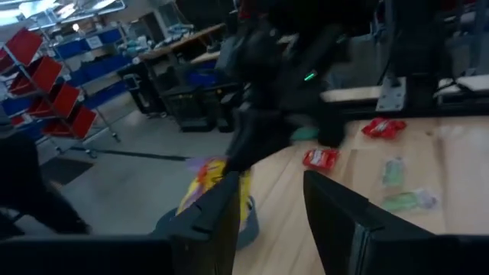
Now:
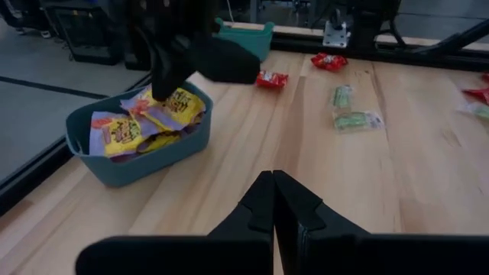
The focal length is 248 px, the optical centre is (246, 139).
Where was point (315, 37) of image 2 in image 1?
[370, 100]
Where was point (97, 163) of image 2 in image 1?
hidden
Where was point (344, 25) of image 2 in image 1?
[403, 80]
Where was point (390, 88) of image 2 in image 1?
[457, 152]
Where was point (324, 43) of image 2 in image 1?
[377, 108]
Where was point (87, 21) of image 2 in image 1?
[189, 101]
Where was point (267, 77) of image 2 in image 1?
[315, 158]
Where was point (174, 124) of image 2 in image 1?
hidden
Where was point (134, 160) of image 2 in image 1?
hidden
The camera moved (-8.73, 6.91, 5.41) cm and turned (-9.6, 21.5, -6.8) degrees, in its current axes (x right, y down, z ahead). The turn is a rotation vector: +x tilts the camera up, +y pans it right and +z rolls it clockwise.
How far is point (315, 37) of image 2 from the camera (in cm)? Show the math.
Match in image 1: (370, 100)
Lens distortion: small
With the camera's turn undone = (370, 100) rotated by (9.6, -21.5, 6.8) degrees = (276, 71)
Parallax in x = 276 - 315 = -39 px
Pixels from centre = 276 - 246 = 30 px
Depth = (focal length · move right - pixels from centre · move ahead) / parallax = (248 · (-8.73) - 30 · 5.41) / (-39) = (-2165.04 - 162.3) / (-39) = -2327.34 / (-39) = 59.7 cm
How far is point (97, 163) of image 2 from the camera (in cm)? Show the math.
Match in image 1: hidden, so can't triangulate
Estimated depth ≈ 24.0 cm
